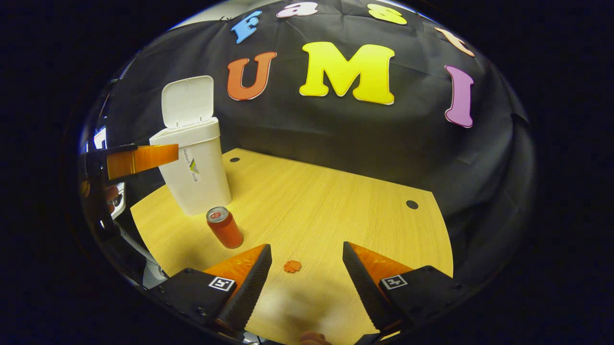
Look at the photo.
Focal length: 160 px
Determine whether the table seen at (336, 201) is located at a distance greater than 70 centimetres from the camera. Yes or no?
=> No
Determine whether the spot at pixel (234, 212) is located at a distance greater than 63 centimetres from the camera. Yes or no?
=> No
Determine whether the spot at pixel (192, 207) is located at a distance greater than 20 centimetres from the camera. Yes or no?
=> Yes
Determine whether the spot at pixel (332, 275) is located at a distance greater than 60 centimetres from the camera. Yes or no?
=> No
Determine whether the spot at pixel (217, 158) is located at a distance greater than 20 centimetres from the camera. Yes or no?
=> Yes
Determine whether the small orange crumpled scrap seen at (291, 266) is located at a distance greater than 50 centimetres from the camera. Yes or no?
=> No
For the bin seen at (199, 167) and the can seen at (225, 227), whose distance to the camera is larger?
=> Farther: the bin
